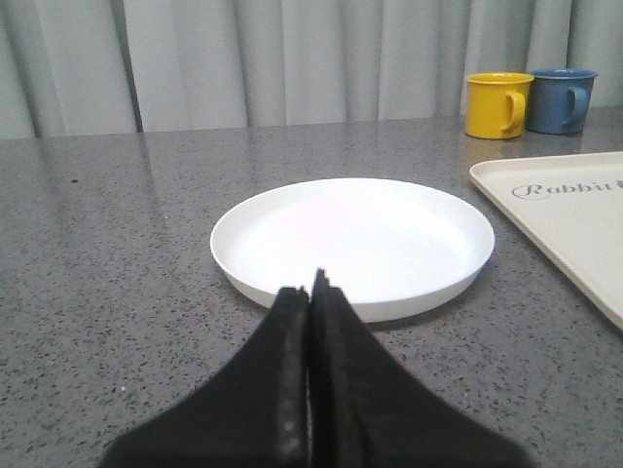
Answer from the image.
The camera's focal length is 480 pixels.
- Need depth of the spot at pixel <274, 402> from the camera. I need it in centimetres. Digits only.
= 6.9
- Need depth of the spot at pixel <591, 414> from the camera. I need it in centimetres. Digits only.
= 19.5
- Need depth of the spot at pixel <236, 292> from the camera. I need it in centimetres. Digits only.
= 29.3
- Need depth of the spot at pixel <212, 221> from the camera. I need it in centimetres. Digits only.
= 39.5
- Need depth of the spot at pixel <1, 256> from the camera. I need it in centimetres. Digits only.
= 35.1
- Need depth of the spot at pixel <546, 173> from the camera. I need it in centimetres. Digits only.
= 45.0
